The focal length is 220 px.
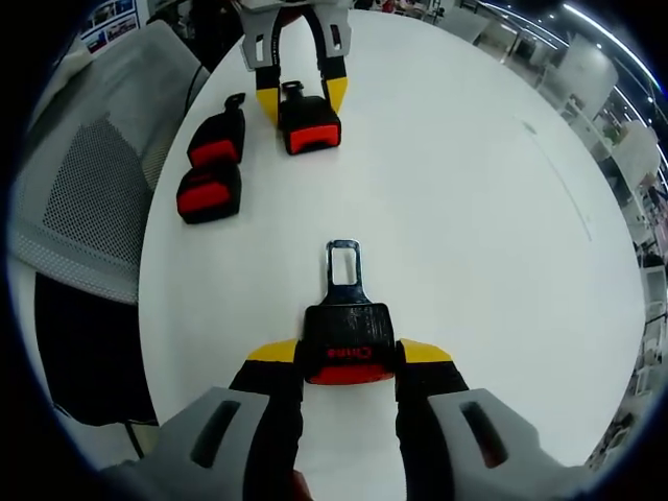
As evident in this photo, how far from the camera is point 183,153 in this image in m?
0.188

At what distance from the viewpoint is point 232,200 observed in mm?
147

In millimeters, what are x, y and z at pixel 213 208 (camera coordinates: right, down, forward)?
(-96, -32, 145)

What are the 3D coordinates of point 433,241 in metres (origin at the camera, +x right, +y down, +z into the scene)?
(0.073, -0.007, 0.164)

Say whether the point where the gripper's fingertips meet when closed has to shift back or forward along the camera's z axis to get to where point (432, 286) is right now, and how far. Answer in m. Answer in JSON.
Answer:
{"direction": "forward", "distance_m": 0.024}

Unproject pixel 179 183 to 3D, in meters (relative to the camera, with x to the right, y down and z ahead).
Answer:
(-0.161, -0.068, 0.171)

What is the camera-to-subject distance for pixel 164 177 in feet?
0.567

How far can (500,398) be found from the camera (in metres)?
0.115

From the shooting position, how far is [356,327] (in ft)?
0.384

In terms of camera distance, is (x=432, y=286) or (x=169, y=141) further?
(x=169, y=141)

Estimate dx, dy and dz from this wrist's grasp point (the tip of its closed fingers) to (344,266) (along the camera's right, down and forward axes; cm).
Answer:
(-0.1, -5.1, 2.4)

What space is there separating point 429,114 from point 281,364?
0.327 m

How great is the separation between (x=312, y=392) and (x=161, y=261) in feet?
0.508

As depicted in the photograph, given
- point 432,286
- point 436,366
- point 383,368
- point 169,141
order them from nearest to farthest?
point 436,366, point 383,368, point 432,286, point 169,141

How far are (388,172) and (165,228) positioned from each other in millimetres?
209

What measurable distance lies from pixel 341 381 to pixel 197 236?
0.486ft

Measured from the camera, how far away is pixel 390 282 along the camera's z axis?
14.8 centimetres

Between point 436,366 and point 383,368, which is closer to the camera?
point 436,366

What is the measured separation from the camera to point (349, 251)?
0.506 ft

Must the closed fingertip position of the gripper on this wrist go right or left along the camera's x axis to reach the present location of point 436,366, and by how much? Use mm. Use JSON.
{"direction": "right", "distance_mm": 37}

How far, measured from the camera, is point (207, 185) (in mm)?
136

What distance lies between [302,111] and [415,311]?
7.89 inches

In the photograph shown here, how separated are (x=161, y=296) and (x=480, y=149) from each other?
38.2cm

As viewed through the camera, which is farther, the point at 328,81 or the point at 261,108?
the point at 261,108

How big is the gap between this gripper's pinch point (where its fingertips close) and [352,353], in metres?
0.022

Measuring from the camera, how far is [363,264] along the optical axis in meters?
0.152

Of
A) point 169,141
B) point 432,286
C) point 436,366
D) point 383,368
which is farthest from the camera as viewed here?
point 169,141
